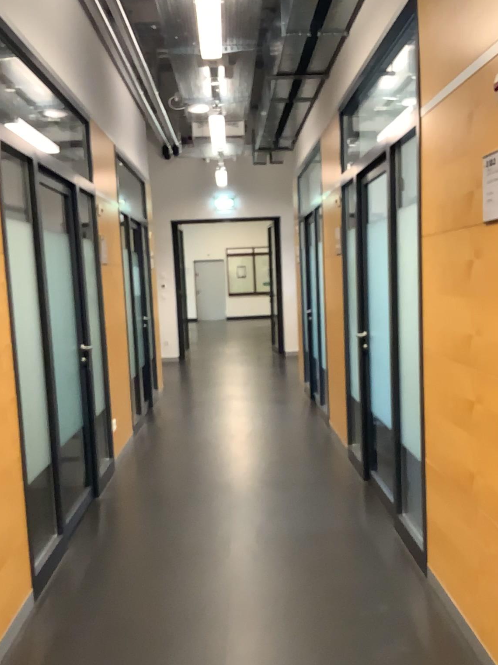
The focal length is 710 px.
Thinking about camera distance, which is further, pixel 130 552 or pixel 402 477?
pixel 402 477

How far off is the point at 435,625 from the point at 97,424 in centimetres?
288

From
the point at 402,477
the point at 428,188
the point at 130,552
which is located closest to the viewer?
the point at 428,188

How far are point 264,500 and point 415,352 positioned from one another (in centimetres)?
164

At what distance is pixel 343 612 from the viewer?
2.93 meters

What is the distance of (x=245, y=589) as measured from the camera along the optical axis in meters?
3.20

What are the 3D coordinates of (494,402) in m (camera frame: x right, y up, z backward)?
(0.80, -0.23, -2.27)

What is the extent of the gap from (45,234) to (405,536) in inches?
100

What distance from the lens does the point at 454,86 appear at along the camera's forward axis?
8.32 feet

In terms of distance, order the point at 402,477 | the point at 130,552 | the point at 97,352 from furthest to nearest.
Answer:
the point at 97,352 > the point at 402,477 > the point at 130,552

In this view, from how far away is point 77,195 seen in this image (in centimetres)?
466

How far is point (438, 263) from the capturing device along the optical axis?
9.35 feet

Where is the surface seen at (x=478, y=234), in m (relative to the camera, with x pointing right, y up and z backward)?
(0.77, 0.33, -2.36)

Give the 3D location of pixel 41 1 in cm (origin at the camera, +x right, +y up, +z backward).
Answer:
(-107, 170, -372)

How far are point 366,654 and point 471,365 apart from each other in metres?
1.14

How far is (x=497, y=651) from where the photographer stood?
7.59ft

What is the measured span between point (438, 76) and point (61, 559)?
2877mm

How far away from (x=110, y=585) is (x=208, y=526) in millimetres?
837

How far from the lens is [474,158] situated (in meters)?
2.35

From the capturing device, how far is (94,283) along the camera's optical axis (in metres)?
4.96

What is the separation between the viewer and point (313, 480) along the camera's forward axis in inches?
190
